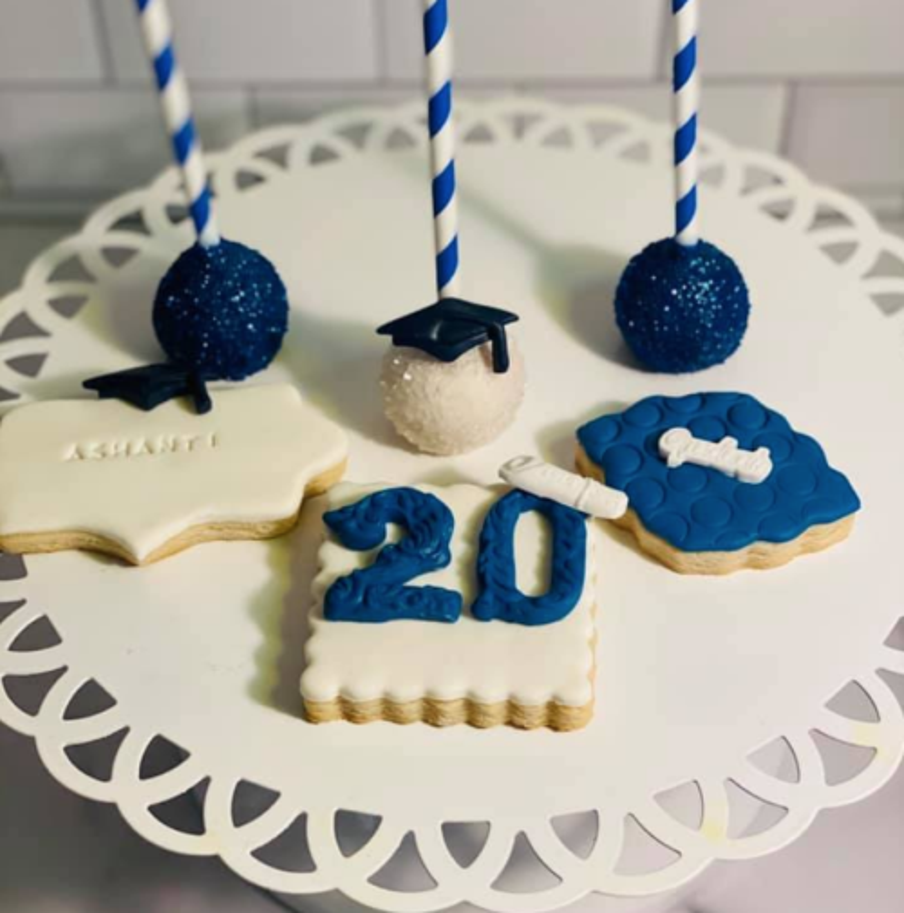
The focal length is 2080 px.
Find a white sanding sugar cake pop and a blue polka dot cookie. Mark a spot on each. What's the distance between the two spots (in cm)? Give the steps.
White sanding sugar cake pop: at (451, 376), depth ≈ 54.5 cm
Blue polka dot cookie: at (718, 483), depth ≈ 54.2 cm
Offset across the image ≈ 7.5 cm
Depth offset = 54.5 − 54.2 = 0.3 cm
Straight-line distance = √(offset across the image² + depth offset²) = √(7.5² + 0.3²) = 7.5 cm
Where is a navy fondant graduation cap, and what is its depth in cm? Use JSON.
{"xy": [452, 329], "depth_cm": 54.2}
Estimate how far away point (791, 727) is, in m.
0.506
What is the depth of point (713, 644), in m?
0.521
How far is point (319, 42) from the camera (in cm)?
71.7
